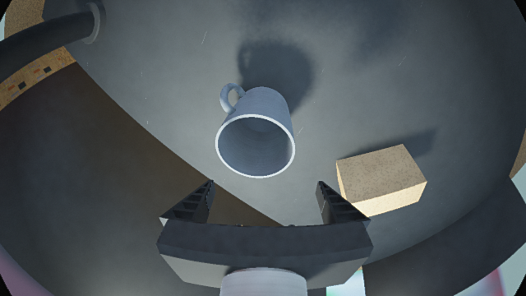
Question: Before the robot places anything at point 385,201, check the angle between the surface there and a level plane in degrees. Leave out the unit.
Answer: 0

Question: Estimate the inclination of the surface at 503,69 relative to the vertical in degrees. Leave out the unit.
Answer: 90

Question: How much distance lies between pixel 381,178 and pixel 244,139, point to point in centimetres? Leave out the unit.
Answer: 25

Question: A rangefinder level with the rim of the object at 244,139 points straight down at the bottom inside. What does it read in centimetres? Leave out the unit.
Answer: 10

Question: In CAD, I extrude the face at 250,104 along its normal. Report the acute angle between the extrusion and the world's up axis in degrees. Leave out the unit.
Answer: 88

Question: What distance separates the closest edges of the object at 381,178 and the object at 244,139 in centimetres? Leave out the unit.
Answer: 13

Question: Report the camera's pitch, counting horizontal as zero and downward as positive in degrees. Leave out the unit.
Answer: 51

